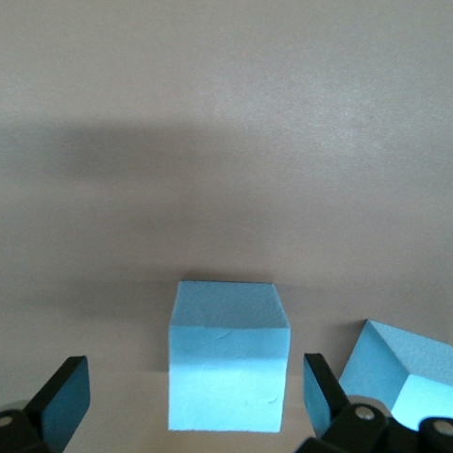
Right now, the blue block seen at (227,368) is 1 in from the gripper tips.
